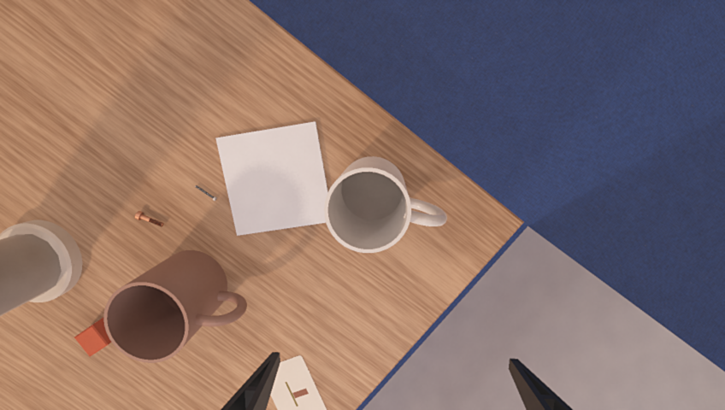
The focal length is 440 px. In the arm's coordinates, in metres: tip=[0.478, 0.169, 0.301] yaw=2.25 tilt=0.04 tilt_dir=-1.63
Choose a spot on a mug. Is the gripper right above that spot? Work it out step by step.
Mug: at (374, 207)
Going straight down, the gripper lands at: (389, 205)
Error right in the image: about -0.015 m
Error up in the image: about -0.002 m
Image right, in the arm's axes = (cos(yaw), sin(yaw)) = (cos(2.25), sin(2.25)) = (-0.628, 0.778)
Image up, in the arm's axes = (-sin(yaw), cos(yaw)) = (-0.778, -0.628)
Move = error right * image right + error up * image up = -0.015 * (-0.628, 0.778) + (-0.002) * (-0.778, -0.628) = (0.011, -0.010) m
Goal = tip + move = (0.478, 0.169) + (0.011, -0.010) = (0.489, 0.159) m
Distance to move = sqrt(0.011^2 + (-0.010)^2) = 0.015 m
Lined up (within 0.02 m)? 0.015 < 0.02, so yes
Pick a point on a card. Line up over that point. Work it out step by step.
Card: at (296, 387)
Going straight down, the gripper lands at: (389, 205)
Error right in the image: about -0.101 m
Error up in the image: about -0.217 m
Image right, in the arm's axes = (cos(yaw), sin(yaw)) = (cos(2.25), sin(2.25)) = (-0.628, 0.778)
Image up, in the arm's axes = (-sin(yaw), cos(yaw)) = (-0.778, -0.628)
Move = error right * image right + error up * image up = -0.101 * (-0.628, 0.778) + (-0.217) * (-0.778, -0.628) = (0.232, 0.058) m
Goal = tip + move = (0.478, 0.169) + (0.232, 0.058) = (0.710, 0.227) m
Distance to move = sqrt(0.232^2 + 0.058^2) = 0.239 m
Lined up before moving (within 0.02 m)? 0.239 >= 0.02, so no
